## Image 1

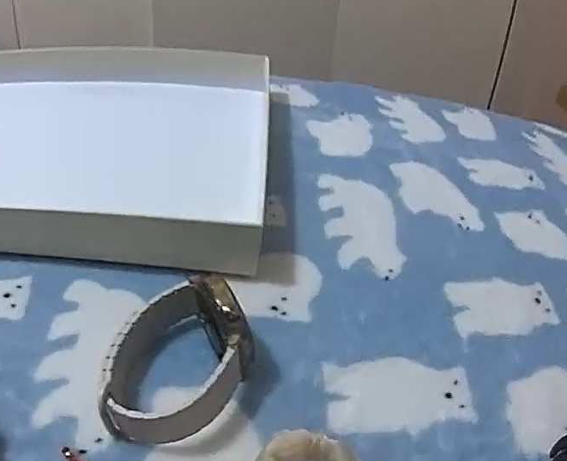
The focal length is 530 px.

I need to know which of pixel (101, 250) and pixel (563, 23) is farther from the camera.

pixel (563, 23)

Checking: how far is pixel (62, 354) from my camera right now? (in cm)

23.4

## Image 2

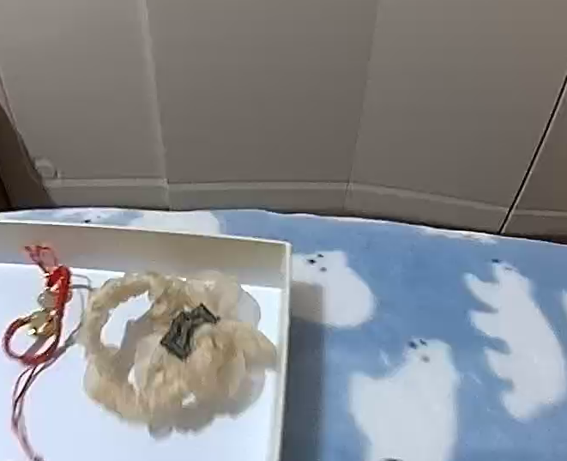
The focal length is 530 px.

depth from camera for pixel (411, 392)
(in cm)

24.7

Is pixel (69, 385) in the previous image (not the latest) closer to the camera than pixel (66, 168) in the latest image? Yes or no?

Yes

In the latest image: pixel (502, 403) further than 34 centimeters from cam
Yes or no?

No

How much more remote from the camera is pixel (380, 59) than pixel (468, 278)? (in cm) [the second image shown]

70.5

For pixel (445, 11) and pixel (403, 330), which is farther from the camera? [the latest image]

pixel (445, 11)

